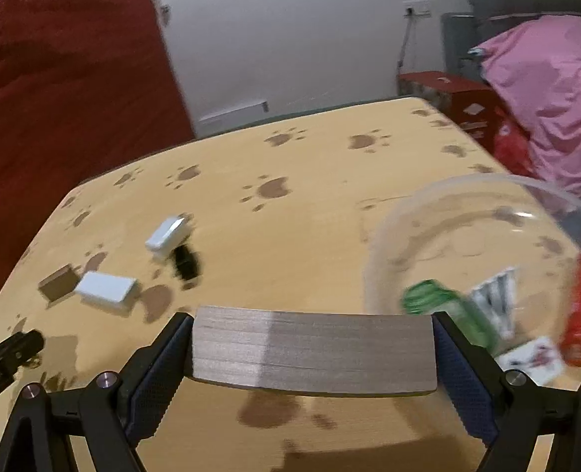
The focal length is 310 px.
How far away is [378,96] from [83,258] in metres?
1.679

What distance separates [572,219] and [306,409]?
266mm

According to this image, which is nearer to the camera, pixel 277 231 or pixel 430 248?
pixel 430 248

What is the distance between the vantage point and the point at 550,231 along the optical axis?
0.203 m

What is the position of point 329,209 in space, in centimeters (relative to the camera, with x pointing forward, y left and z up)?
(29.9, -3.8, 2.6)

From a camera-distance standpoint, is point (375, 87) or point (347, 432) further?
point (375, 87)

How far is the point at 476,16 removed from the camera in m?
1.104

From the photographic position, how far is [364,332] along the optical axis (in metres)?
0.100

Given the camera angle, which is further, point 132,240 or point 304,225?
point 132,240

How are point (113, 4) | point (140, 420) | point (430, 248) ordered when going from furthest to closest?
1. point (113, 4)
2. point (430, 248)
3. point (140, 420)

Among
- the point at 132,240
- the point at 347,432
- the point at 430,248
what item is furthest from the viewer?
the point at 132,240

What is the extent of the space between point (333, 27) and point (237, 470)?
1.757m

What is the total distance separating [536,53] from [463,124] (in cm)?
50.5

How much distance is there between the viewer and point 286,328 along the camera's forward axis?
0.104m

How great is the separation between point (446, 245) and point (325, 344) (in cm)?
17.7

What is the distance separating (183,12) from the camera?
126.4 cm

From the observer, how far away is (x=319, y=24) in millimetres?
1347

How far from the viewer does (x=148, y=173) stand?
492mm

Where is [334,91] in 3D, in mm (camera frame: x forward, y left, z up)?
(1578, -239, 810)

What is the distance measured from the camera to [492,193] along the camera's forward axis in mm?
243

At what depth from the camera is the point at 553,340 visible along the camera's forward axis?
5.50 inches

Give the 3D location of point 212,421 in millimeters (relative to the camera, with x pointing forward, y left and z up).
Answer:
(167, 52, -119)

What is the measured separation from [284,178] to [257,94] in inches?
56.70
